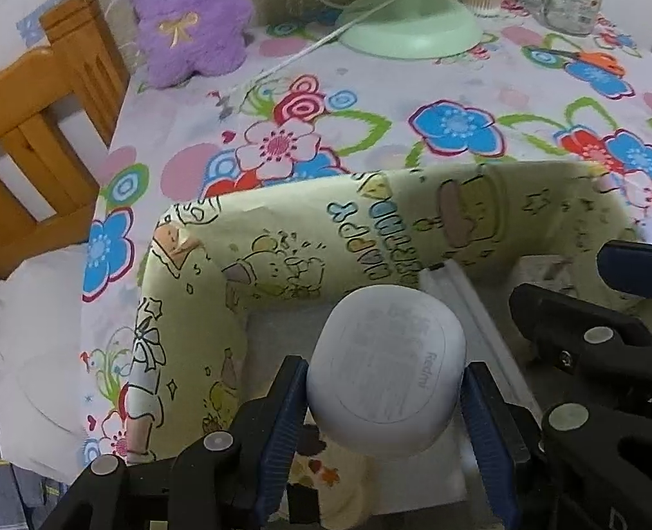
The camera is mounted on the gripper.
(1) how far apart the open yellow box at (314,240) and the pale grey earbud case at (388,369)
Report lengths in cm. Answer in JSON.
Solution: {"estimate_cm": 7.7}
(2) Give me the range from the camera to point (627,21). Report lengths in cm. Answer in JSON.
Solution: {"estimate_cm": 49.2}
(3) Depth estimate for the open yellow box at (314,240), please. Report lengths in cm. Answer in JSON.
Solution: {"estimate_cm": 16.8}
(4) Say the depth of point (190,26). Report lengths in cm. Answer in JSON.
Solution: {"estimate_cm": 33.7}
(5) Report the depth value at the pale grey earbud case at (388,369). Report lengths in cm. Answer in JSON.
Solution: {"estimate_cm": 10.5}
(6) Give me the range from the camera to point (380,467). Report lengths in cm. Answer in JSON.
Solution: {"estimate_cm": 14.9}
